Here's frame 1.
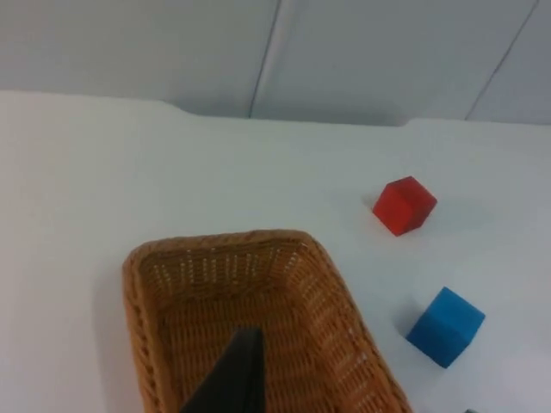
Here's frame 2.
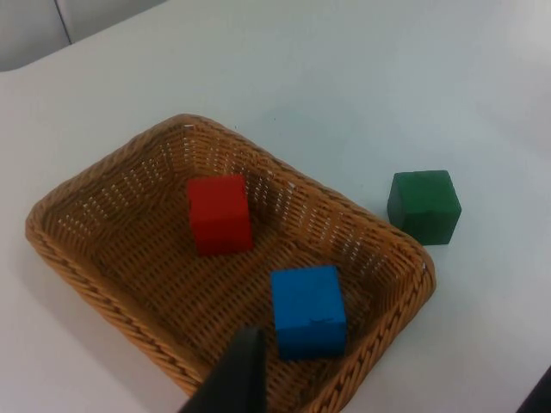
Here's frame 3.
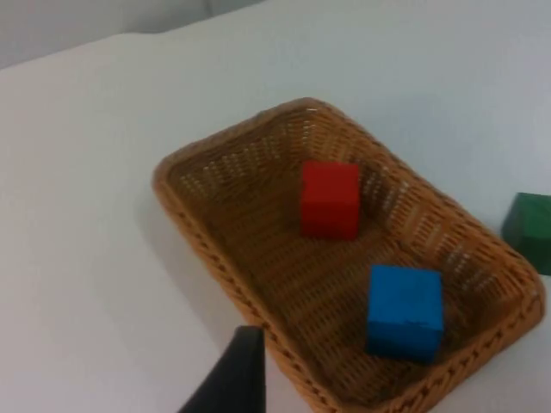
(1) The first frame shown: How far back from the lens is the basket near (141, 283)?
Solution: The basket near (141, 283) sits about 43.7cm away.
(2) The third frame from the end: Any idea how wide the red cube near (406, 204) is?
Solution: About 6.7cm across.
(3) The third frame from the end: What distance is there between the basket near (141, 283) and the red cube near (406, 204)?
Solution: Straight line: 34.3cm.
